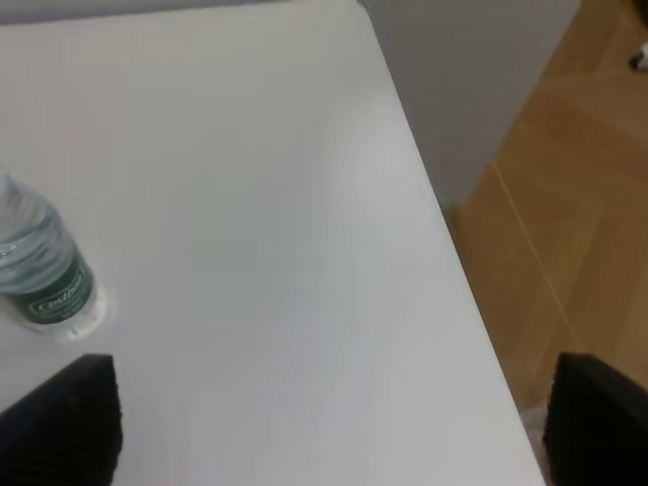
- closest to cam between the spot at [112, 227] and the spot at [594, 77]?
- The spot at [112, 227].
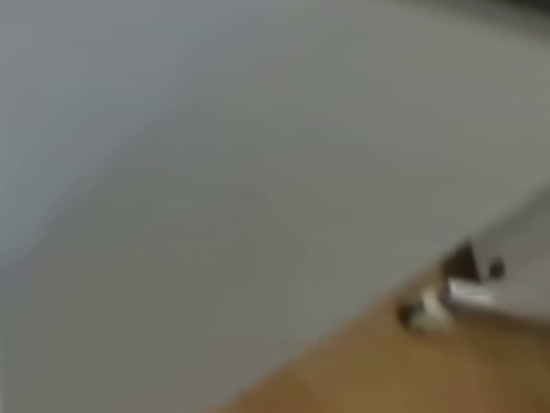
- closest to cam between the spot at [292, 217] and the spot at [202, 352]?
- The spot at [292, 217].
